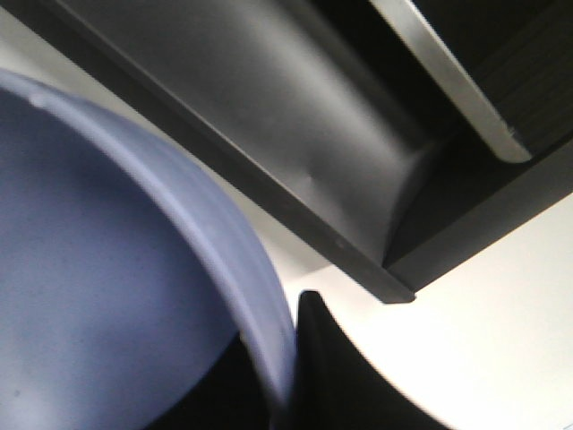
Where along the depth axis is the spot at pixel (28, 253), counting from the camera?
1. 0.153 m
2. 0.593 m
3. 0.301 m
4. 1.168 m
1

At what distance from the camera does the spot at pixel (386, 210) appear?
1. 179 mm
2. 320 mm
2

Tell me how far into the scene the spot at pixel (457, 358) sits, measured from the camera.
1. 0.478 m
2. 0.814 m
1

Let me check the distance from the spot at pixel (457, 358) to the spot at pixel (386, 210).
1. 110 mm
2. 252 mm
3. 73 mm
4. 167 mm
2

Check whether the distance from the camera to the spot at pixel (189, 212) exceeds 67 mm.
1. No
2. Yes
2

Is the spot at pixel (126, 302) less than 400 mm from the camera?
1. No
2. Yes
2

